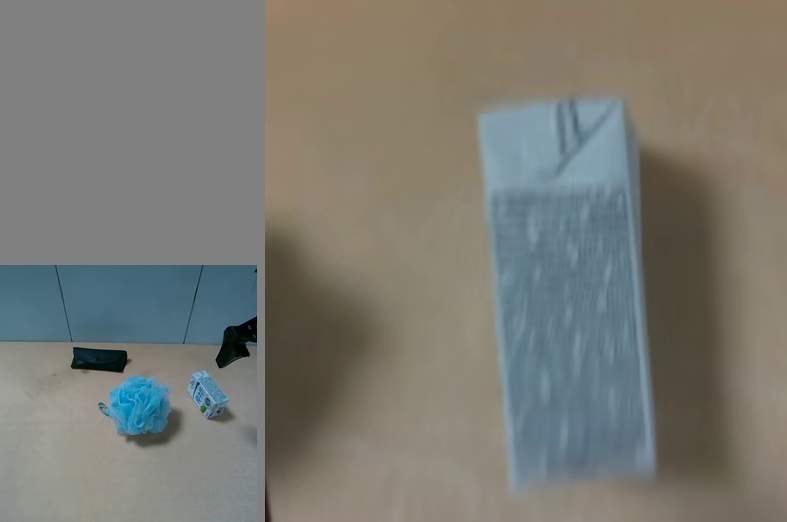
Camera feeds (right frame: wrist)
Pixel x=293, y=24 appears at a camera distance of 9.1 inches.
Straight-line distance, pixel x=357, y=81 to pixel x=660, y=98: 4.4 inches.
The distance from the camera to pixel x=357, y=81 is 9.1 inches.
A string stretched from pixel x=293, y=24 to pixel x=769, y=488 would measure 9.3 inches.
